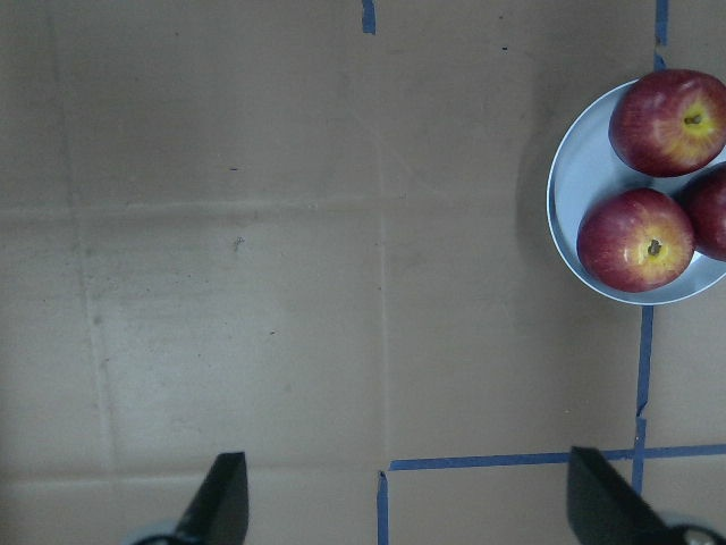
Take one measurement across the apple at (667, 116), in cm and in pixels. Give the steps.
Real size: about 7.5 cm
Edge pixels: (667, 69), (667, 176)
Size in pixels = 176 - 69 = 107 px
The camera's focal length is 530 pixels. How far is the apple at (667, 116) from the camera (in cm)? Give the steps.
Distance = focal length * real size / size in pixels = 530 * 7.5 / 107 = 37.1 cm
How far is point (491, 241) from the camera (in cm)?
44.8
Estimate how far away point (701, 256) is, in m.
0.437
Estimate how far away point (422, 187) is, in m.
0.439
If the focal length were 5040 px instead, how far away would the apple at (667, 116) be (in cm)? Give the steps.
Distance = focal length * real size / size in pixels = 5040 * 7.5 / 107 = 353.3 cm
